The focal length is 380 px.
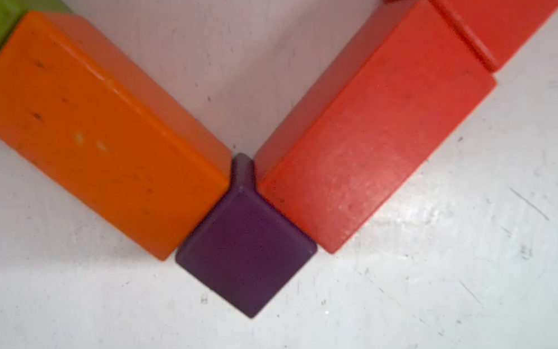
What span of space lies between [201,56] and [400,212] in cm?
8.6

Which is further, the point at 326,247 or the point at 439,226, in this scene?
the point at 439,226

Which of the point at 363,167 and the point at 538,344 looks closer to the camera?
the point at 363,167

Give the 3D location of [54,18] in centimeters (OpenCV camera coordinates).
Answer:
(-5.4, -3.5, 8.7)

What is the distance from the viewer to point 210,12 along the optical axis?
111 millimetres

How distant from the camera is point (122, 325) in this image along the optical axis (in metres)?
0.14

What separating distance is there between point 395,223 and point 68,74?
0.371 ft

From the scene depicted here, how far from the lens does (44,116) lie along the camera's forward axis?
8.7 cm

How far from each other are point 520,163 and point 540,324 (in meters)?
0.07

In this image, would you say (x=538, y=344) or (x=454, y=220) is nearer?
(x=454, y=220)

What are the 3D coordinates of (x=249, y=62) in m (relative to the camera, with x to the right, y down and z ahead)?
(-0.009, -0.033, 0.117)

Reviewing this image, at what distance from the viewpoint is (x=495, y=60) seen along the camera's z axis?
0.311ft

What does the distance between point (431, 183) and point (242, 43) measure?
0.08m

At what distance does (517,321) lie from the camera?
16.0cm

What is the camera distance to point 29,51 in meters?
0.08

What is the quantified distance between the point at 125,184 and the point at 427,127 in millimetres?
79

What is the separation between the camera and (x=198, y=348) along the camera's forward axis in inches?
5.83

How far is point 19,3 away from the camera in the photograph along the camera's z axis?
80 mm

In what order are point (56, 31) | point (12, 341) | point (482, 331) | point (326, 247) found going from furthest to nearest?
point (482, 331) > point (12, 341) > point (326, 247) > point (56, 31)

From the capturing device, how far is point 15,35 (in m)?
0.08

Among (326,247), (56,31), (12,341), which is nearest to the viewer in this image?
(56,31)

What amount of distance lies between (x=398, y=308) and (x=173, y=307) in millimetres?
88

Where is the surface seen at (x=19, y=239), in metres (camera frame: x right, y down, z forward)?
(-0.090, 0.021, 0.127)
